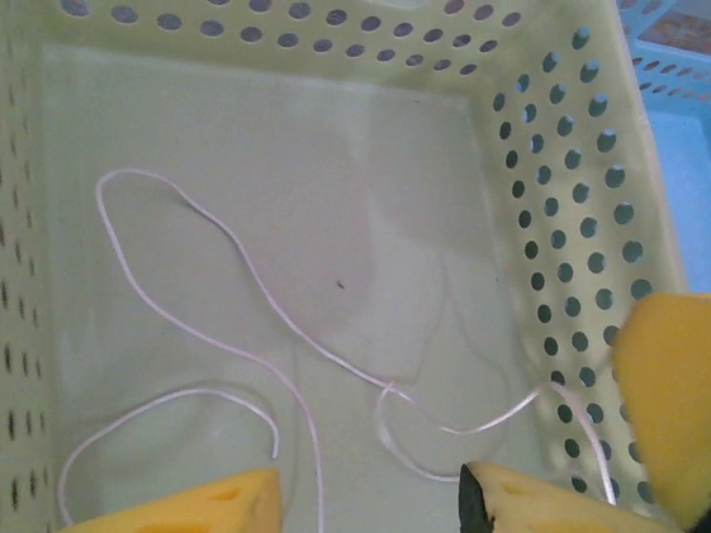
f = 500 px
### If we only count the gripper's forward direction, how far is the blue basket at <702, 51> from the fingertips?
About 0.240 metres

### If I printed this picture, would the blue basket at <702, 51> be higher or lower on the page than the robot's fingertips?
Higher

